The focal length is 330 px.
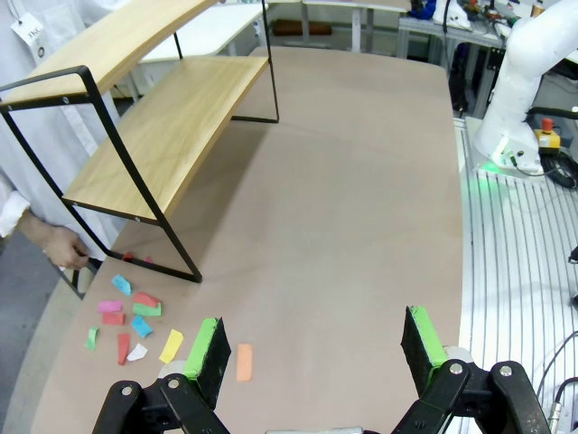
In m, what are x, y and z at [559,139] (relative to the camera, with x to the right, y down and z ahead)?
(0.801, -0.248, 0.729)

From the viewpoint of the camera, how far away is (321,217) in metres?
0.544

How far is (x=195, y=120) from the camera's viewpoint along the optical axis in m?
0.464

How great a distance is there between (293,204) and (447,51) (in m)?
1.649

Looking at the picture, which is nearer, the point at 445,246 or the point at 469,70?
the point at 445,246

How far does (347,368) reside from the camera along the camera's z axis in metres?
0.398

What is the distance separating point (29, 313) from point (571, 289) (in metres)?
2.272

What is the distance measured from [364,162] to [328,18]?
9.592 ft

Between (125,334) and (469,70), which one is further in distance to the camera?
(469,70)

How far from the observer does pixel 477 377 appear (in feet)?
0.296

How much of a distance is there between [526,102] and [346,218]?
574mm

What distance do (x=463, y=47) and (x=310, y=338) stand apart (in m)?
2.477

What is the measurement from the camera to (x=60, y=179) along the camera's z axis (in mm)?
549

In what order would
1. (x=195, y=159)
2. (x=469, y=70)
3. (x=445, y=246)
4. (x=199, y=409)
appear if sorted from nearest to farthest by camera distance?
1. (x=199, y=409)
2. (x=195, y=159)
3. (x=445, y=246)
4. (x=469, y=70)

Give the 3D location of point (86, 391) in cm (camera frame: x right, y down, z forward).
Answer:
(-31.6, 25.7, 38.3)

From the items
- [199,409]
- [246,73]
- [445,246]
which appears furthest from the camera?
[246,73]

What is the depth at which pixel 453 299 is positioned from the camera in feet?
1.442

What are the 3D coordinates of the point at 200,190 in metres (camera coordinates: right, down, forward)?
(-0.174, -0.061, 0.603)

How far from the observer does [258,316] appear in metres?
0.450

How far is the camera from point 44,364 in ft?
3.865

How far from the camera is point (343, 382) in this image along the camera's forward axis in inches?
15.25

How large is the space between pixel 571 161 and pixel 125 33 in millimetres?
1158

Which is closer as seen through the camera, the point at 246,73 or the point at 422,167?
the point at 246,73
